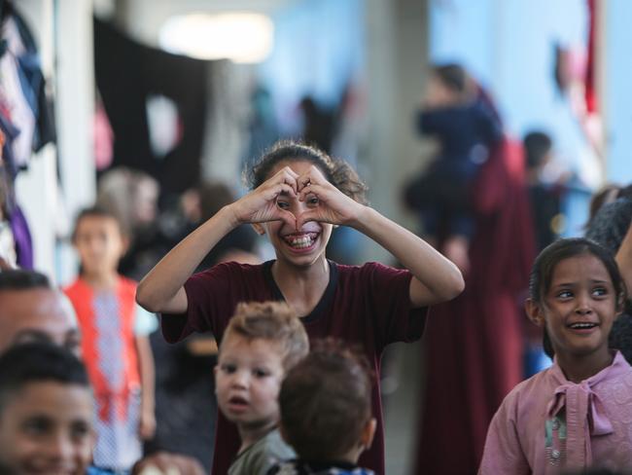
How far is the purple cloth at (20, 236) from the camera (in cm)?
846.7
